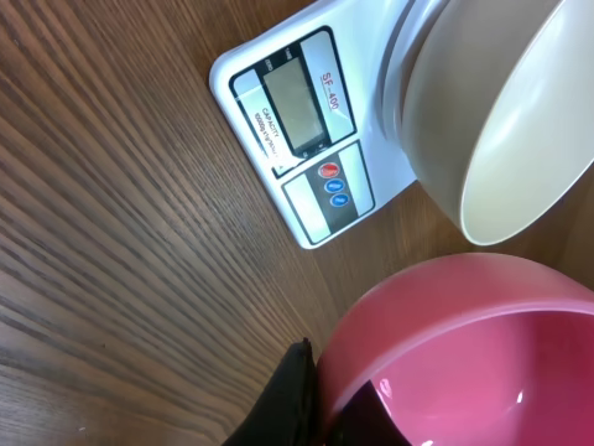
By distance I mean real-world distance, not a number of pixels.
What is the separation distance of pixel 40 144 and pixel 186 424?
0.957ft

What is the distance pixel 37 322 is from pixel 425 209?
0.31 m

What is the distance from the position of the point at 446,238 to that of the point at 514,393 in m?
0.36

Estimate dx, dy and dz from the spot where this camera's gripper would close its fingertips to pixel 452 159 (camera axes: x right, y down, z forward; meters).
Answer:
(0.064, -0.063, 0.081)

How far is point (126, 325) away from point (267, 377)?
0.19 meters

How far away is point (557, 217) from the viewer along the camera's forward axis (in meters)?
0.63

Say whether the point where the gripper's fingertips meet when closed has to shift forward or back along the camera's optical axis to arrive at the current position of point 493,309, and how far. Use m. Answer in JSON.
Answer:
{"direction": "back", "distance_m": 0.032}

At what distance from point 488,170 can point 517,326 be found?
203 mm

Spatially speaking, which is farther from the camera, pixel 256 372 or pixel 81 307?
pixel 256 372

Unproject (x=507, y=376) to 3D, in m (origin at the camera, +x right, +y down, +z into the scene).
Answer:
(0.055, 0.040, 0.101)

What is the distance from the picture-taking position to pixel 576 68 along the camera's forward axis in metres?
0.24

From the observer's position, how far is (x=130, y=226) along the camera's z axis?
22.1cm

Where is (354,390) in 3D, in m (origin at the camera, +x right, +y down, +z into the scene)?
(0.010, 0.029, 0.069)

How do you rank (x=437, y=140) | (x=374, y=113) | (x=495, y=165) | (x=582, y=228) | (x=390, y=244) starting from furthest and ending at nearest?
(x=582, y=228) → (x=390, y=244) → (x=495, y=165) → (x=374, y=113) → (x=437, y=140)

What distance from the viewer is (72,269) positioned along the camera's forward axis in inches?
8.57

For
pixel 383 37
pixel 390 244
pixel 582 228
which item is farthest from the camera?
pixel 582 228

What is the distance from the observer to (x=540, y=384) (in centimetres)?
9.8

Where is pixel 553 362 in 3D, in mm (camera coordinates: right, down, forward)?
(64, 34, 94)

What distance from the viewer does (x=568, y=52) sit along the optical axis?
0.24m

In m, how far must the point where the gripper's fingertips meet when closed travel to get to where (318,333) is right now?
0.32

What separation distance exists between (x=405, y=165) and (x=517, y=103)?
0.09 meters

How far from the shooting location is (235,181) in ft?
0.79

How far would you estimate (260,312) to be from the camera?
33.2 centimetres

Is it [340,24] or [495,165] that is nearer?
[340,24]

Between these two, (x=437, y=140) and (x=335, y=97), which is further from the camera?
(x=335, y=97)

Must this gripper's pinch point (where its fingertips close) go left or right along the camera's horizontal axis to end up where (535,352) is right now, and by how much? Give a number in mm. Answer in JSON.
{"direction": "right", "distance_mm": 54}

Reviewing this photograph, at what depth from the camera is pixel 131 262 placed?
0.770ft
